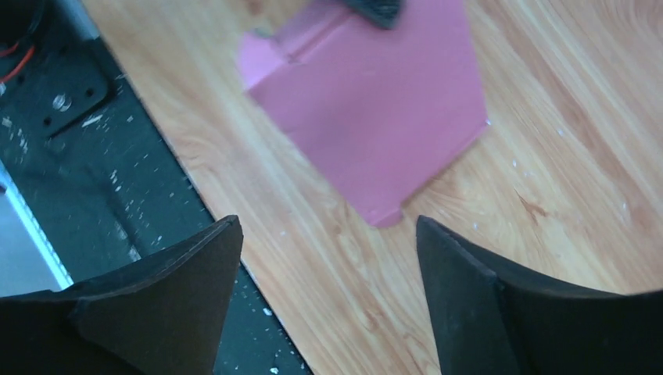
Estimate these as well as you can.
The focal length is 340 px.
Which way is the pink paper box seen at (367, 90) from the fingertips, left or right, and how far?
Right: 2.4cm
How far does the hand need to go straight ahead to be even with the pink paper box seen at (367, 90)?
Approx. 5.5cm
